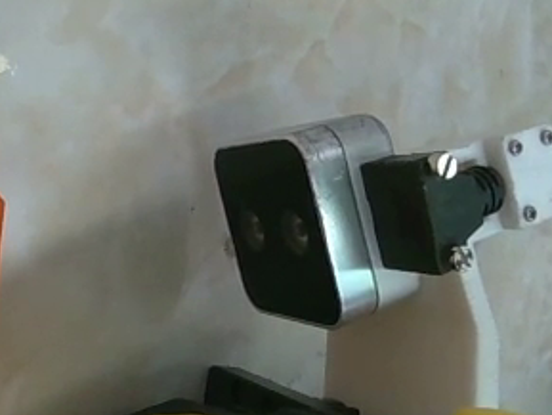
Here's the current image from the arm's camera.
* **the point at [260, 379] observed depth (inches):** 7.1
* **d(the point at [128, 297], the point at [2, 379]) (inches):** 1.5
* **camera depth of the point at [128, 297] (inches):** 7.1
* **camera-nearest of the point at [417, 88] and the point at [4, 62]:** point at [4, 62]
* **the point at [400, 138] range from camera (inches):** 11.2
